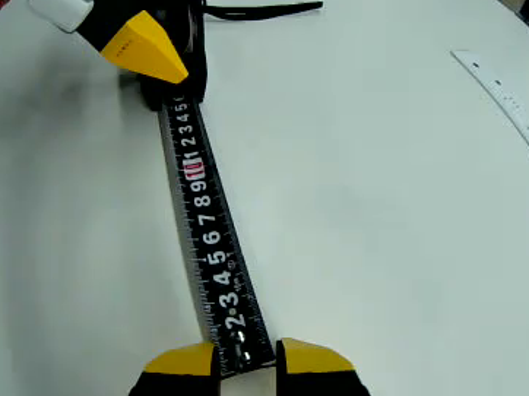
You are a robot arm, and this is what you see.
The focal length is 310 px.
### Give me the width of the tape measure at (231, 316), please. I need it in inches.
0.9 in.

